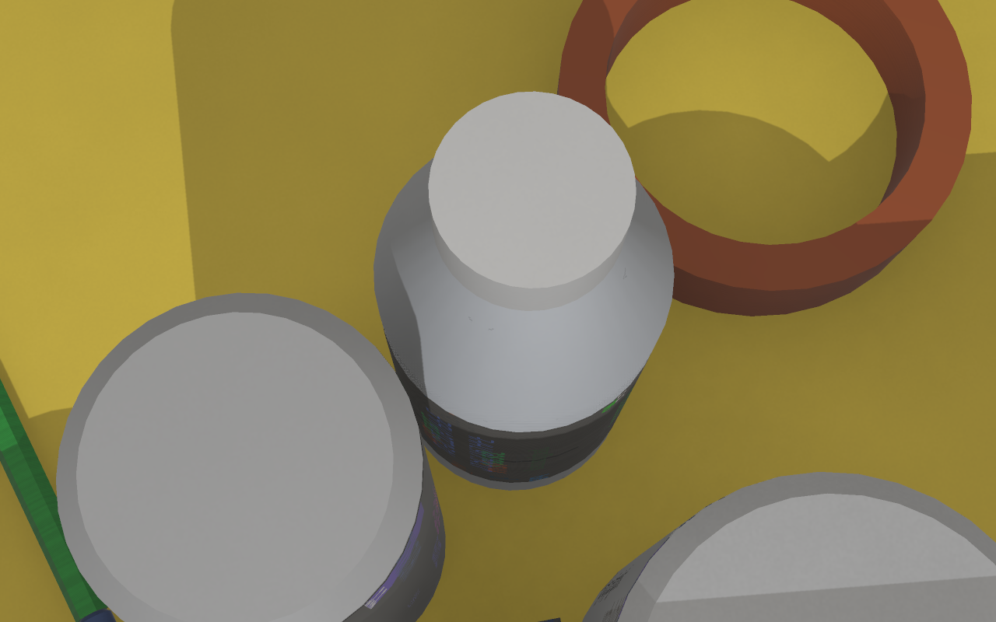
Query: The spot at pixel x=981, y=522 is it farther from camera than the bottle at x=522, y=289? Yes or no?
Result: yes
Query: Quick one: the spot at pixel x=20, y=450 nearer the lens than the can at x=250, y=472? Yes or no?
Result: no
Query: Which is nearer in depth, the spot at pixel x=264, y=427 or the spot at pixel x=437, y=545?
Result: spot at pixel x=264, y=427
